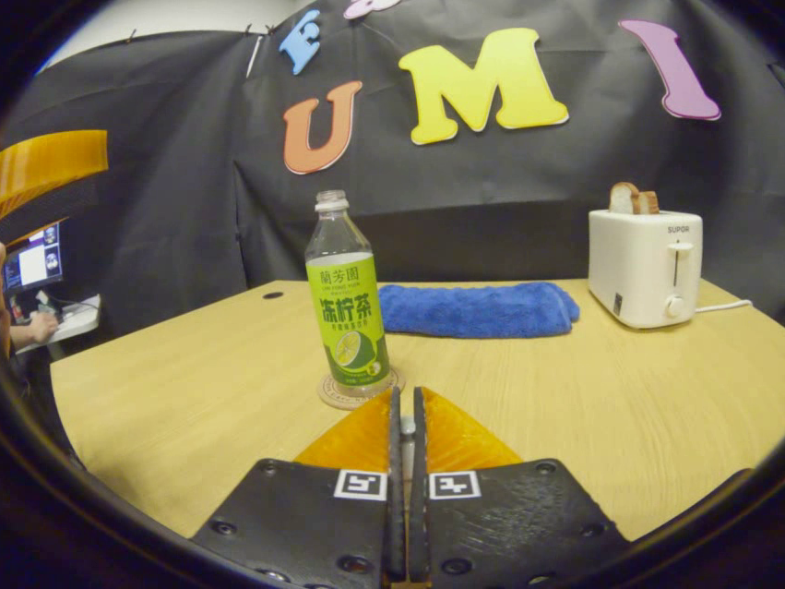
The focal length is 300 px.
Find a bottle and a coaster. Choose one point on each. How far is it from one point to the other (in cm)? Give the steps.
Bottle: pixel (347, 303), depth ≈ 23.8 cm
Coaster: pixel (335, 397), depth ≈ 25.3 cm
Gap in the image plane ≈ 11.1 cm
Depth gap = 25.3 − 23.8 = 1.5 cm
Distance = √(gap in the image plane² + depth gap²) = √(11.1² + 1.5²) = 11.2 cm
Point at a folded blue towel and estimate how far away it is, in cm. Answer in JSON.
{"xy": [479, 309], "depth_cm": 42.3}
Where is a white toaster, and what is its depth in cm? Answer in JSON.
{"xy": [646, 268], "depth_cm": 26.8}
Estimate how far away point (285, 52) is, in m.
0.778
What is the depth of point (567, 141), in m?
0.454
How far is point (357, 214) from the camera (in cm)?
68.5
